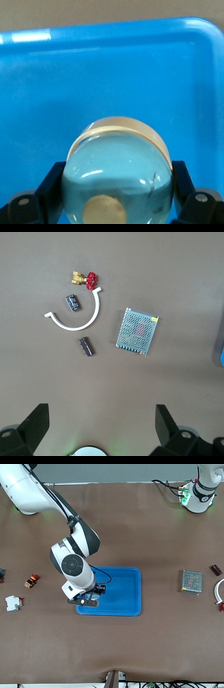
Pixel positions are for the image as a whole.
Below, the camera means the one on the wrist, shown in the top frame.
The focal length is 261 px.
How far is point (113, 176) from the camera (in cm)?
11.9
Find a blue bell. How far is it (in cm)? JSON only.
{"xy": [117, 180], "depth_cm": 11.9}
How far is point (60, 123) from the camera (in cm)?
29.4
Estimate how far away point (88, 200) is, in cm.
11.9
